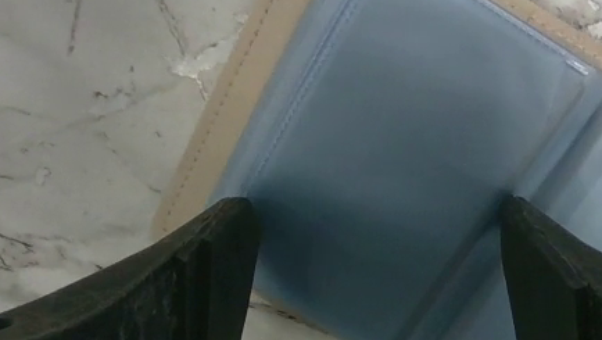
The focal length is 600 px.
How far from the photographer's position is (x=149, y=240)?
17.8cm

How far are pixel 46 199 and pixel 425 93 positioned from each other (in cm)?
11.0

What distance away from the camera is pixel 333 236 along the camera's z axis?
160 mm

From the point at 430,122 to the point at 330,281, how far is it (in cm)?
5.1

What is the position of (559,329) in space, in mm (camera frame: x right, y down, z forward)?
(40, 25, 90)

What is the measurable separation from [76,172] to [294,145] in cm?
6.3

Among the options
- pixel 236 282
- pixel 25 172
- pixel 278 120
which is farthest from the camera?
pixel 25 172

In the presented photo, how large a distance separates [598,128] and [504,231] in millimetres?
35

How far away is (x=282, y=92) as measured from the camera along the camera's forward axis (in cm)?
15.4

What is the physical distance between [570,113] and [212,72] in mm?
91

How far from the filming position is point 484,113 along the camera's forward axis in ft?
0.47

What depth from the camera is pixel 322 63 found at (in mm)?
149

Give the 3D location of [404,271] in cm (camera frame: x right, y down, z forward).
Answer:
(2.8, 2.7, 15.9)

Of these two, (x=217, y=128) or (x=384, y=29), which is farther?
(x=217, y=128)

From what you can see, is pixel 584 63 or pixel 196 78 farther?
pixel 196 78

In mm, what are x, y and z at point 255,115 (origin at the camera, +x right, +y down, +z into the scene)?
(-11, -14, 159)

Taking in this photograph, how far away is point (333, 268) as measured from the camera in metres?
0.16

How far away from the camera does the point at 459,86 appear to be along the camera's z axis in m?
0.14

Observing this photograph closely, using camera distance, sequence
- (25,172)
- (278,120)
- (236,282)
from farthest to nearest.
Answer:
(25,172) → (278,120) → (236,282)

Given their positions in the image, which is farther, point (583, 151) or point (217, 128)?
point (217, 128)

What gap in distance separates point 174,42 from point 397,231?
0.247 ft

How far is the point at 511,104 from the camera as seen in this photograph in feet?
0.46

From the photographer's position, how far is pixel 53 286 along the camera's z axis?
0.19 m
